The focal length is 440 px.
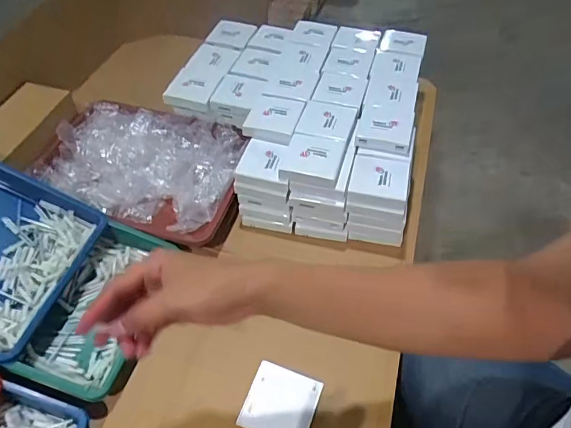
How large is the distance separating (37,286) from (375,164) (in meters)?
0.510

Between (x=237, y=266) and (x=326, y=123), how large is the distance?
382mm

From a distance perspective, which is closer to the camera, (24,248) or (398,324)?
(398,324)

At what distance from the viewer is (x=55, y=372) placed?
21.97 inches

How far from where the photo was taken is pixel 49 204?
2.136 ft

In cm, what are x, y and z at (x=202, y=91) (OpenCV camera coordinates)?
(-14.7, -21.6, 78.3)

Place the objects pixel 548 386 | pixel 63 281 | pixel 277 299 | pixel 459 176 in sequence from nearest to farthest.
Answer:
1. pixel 277 299
2. pixel 548 386
3. pixel 63 281
4. pixel 459 176

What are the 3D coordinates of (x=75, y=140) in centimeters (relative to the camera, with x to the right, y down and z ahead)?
(-36.9, -13.0, 77.9)

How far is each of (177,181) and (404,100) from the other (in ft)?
1.363

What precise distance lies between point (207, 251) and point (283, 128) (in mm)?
231

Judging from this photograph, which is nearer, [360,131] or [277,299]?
[277,299]

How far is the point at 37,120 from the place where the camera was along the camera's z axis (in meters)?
0.715

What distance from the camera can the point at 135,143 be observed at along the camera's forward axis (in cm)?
77.8

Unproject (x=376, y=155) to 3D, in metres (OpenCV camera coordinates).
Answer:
(0.142, -0.091, 0.694)

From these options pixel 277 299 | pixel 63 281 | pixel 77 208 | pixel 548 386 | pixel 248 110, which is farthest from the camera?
pixel 248 110

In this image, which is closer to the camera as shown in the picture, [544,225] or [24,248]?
[24,248]

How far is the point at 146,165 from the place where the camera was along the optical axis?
2.525 ft

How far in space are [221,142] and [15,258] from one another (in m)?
0.365

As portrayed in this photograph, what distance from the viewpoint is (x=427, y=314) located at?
0.407 m

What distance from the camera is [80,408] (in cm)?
52.6

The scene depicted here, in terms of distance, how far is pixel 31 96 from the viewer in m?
0.785

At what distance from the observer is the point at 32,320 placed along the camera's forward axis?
564 mm

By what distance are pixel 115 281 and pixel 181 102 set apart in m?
0.472
